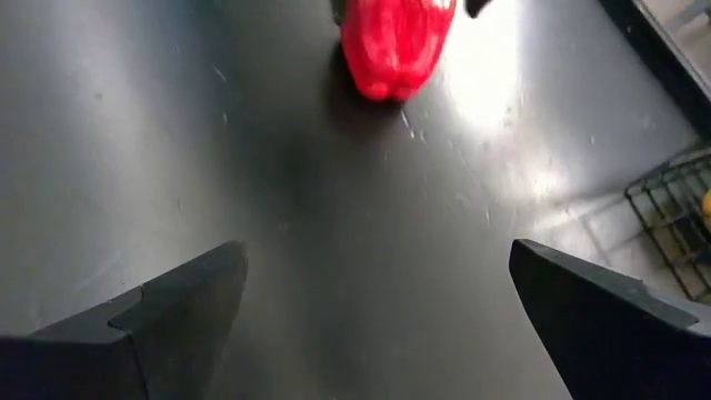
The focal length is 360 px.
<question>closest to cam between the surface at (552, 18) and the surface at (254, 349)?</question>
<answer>That's the surface at (254, 349).</answer>
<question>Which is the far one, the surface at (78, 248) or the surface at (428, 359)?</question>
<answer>Farther: the surface at (428, 359)</answer>
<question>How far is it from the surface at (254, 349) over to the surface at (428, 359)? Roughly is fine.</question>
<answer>approx 89 millimetres</answer>
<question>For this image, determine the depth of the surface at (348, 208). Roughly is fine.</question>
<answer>The depth is 207 millimetres.</answer>
